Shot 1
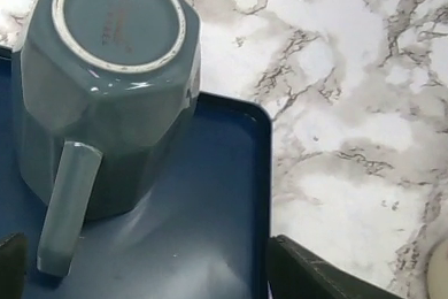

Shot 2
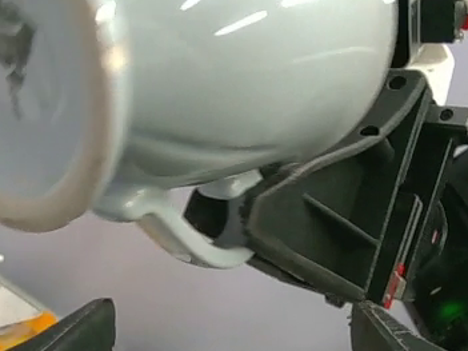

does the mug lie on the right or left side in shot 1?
left
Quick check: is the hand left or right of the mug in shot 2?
right
